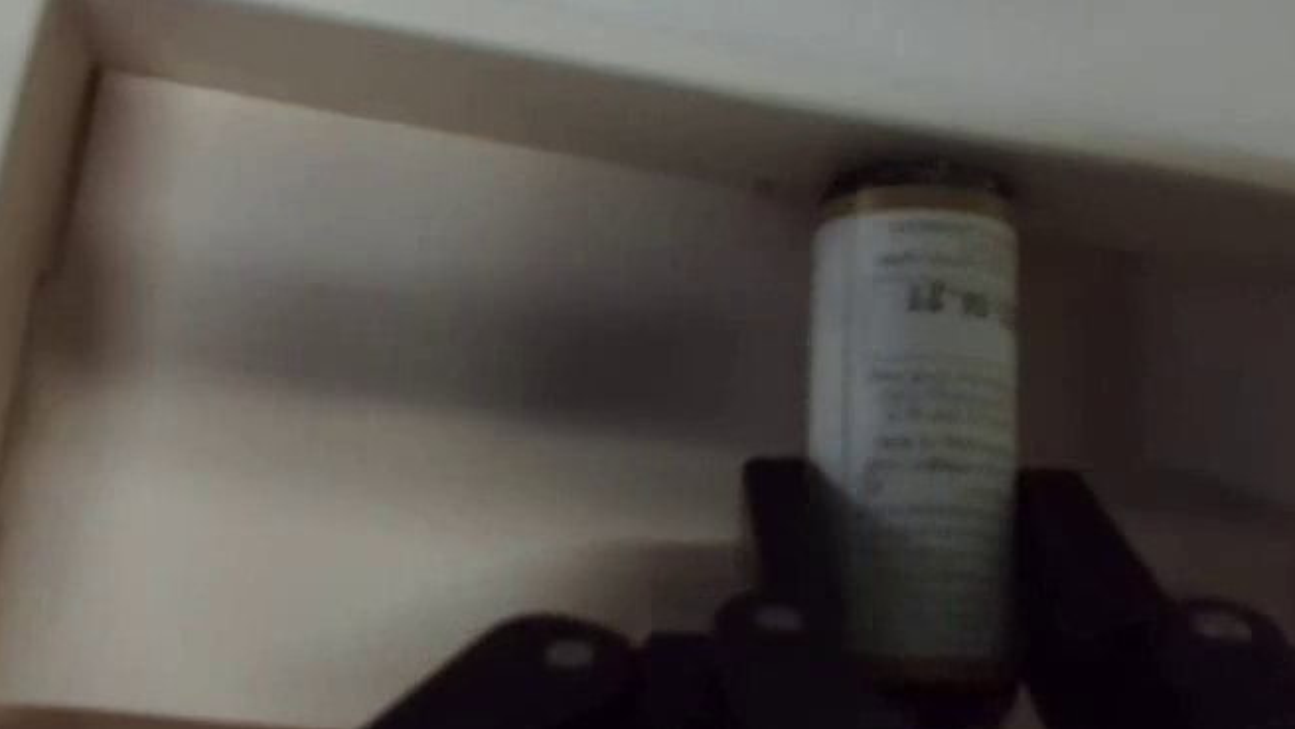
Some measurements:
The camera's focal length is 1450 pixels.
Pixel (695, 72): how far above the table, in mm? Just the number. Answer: 25
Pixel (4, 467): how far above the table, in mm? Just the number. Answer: 0
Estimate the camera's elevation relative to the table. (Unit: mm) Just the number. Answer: 171
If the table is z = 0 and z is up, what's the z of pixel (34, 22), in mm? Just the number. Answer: 21
